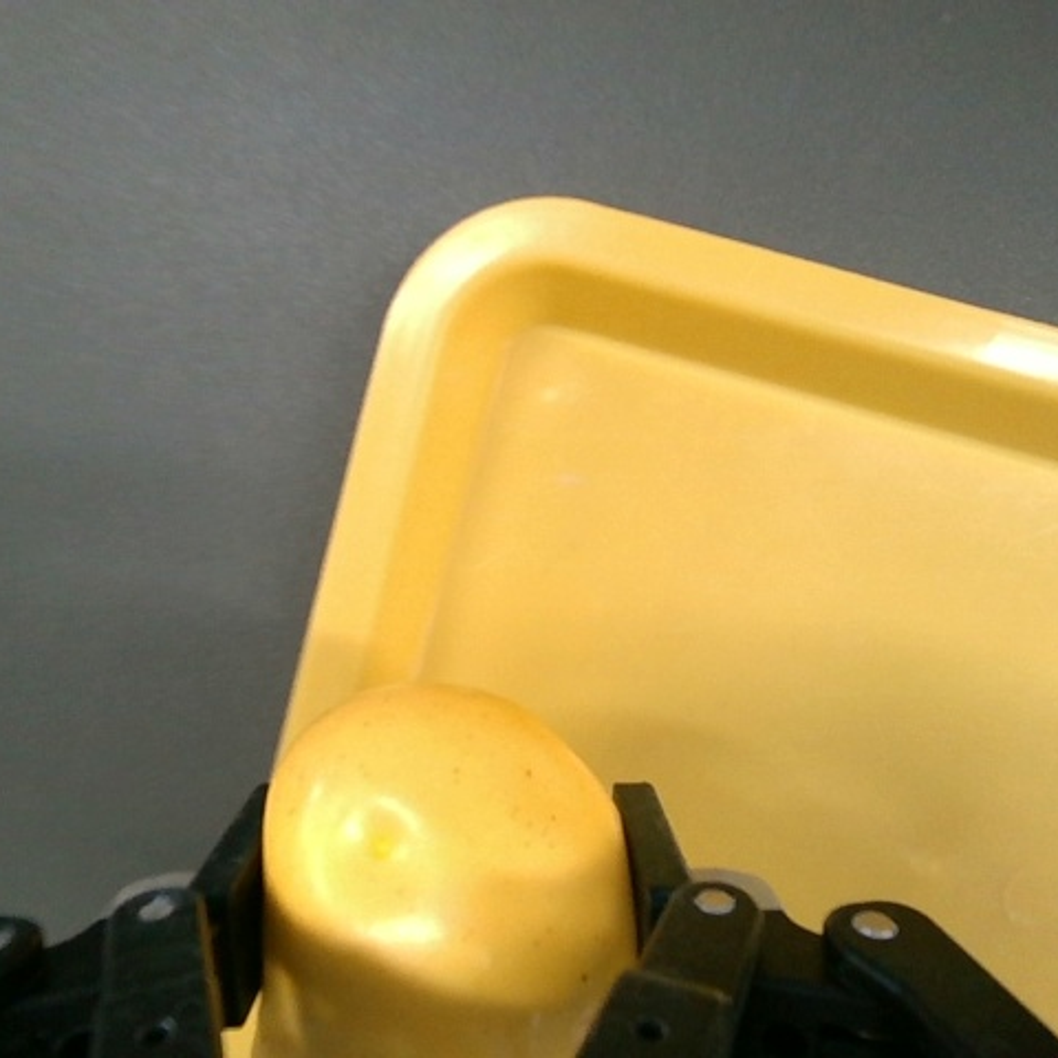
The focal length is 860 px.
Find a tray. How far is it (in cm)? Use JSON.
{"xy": [836, 552], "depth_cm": 21.6}
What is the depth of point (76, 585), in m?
0.236
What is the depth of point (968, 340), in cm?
18.7
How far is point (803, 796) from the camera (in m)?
0.222
